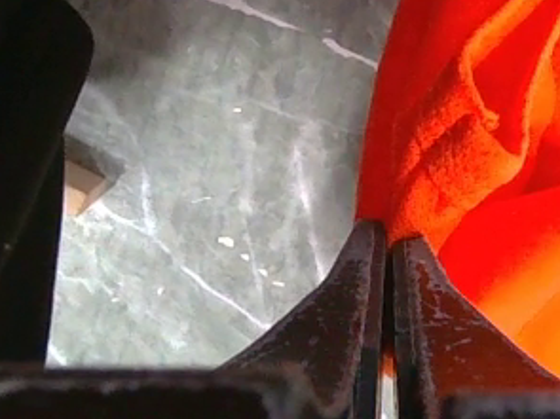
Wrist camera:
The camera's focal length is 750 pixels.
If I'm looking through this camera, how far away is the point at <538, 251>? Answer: 25.0 centimetres
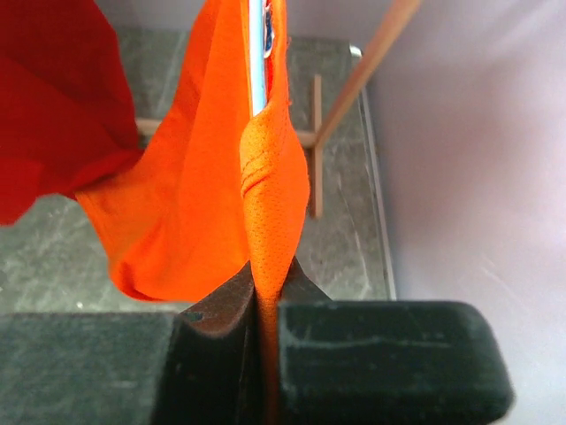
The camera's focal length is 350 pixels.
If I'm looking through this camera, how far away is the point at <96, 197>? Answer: 51.7 centimetres
